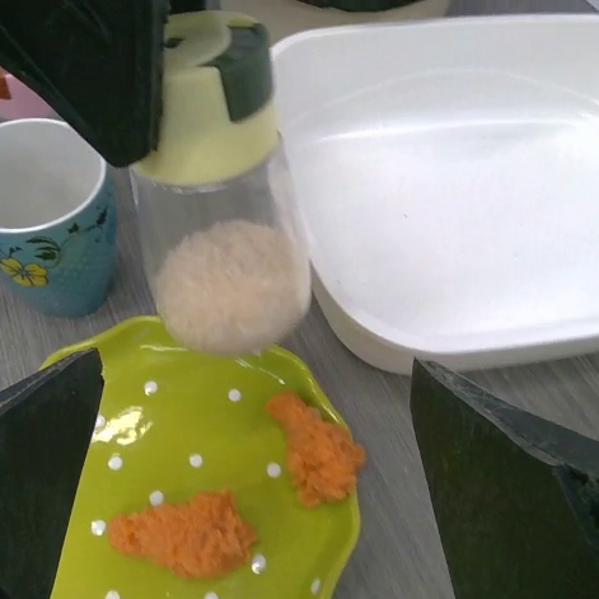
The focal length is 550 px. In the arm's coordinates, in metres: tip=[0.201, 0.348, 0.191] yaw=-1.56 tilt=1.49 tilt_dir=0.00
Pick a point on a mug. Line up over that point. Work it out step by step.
Mug: at (23, 190)
Spot straight below the gripper: (233, 506)
Offset right in the image ~ -0.131 m
Offset up in the image ~ 0.168 m
Image right, in the arm's axes = (cos(yaw), sin(yaw)) = (cos(-1.56), sin(-1.56)) = (0.011, -1.000)
Image up, in the arm's axes = (-sin(yaw), cos(yaw)) = (1.000, 0.011)
Move = offset right * image right + offset up * image up = -0.131 * (0.011, -1.000) + 0.168 * (1.000, 0.011) = (0.167, 0.133) m
Goal = tip + move = (0.201, 0.348) + (0.167, 0.133) = (0.368, 0.481) m
Distance to move = sqrt(0.167**2 + 0.133**2) = 0.213 m
Lined up before the move (within 0.02 m)? 0.213 >= 0.02, so no
